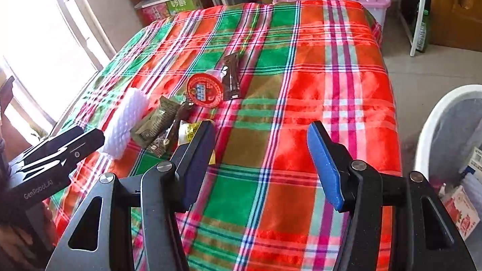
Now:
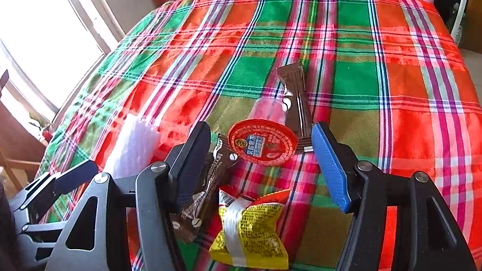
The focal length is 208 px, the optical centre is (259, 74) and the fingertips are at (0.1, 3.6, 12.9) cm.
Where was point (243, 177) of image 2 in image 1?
[196, 116]
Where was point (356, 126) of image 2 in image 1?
[267, 83]
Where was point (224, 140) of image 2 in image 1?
[186, 95]
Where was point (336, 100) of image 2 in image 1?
[257, 70]
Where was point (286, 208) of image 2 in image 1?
[219, 129]
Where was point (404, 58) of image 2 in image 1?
[313, 42]
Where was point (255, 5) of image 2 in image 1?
[216, 19]
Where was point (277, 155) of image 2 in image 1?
[214, 98]
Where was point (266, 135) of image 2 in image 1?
[205, 83]
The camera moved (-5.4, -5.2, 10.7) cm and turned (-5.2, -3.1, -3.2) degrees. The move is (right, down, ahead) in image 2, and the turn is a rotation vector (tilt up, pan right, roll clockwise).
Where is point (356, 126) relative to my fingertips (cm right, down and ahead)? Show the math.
Same point in image 1: (267, 83)
Lens distortion: too large to triangulate
Depth ≈ 14.6 cm
Right of the camera ≈ 7.6 cm
Down from the camera ≈ 4.1 cm
From the fingertips = (right, down, depth) - fingertips = (7.6, 4.1, 14.6) - (0.1, 3.6, 12.9) = (7.5, 0.5, 1.7) cm
If I closed now, would that point be between the fingertips? no
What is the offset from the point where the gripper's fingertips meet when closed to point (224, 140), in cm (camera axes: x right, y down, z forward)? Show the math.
Same point in image 1: (186, 95)
Lens distortion: small
Without the rotation = (186, 95) rotated by (5.2, 3.1, 3.2) degrees = (198, 72)
Parallax in y = 72 - 140 = -68 px
Pixels from centre = 72 - 74 = -2 px
Depth = (focal length · move down - pixels from centre · move ahead) / parallax = (208 · (-5.2) - (-2) · 10.7) / (-68) = (-1081.6 - (-21.4)) / (-68) = -1060.2 / (-68) = 15.6 cm
Right of the camera ≈ -2.8 cm
Down from the camera ≈ 5.2 cm
From the fingertips = (right, down, depth) - fingertips = (-2.8, 5.2, 15.6) - (0.1, 3.6, 12.9) = (-2.9, 1.6, 2.7) cm
If I closed now, would that point be between the fingertips? no
